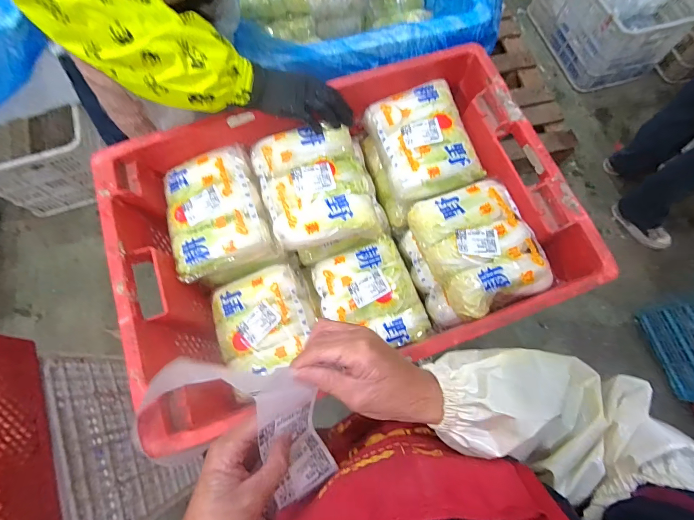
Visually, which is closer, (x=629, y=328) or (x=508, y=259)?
(x=508, y=259)

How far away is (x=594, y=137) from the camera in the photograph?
1.59 m

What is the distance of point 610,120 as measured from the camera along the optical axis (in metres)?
1.68

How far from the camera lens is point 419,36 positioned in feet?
2.55

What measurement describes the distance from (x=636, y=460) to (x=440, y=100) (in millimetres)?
509

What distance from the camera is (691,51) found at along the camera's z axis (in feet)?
5.45

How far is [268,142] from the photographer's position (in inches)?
20.50

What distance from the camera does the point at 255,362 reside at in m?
0.52

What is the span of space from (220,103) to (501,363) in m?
0.47

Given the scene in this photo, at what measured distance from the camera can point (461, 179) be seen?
545mm

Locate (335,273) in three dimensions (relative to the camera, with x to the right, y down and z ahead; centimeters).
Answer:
(-1.8, 2.1, 56.0)

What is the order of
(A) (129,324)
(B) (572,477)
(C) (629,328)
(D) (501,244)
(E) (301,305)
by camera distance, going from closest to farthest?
(B) (572,477) → (A) (129,324) → (D) (501,244) → (E) (301,305) → (C) (629,328)

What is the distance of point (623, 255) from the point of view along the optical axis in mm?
1376

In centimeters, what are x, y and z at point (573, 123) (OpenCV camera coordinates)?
(108.7, -65.5, 164.2)

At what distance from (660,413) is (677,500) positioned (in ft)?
4.47

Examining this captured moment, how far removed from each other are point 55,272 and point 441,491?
170.7cm

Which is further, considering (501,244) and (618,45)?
(618,45)

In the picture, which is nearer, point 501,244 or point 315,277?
point 501,244

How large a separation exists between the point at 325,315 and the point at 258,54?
0.58 m

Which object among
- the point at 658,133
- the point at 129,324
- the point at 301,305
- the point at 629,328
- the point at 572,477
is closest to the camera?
the point at 572,477

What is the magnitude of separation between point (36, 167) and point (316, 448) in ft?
5.11

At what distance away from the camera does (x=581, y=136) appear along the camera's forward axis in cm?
161.7

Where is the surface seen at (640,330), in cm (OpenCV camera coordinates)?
(105.2, 25.2, 122.7)
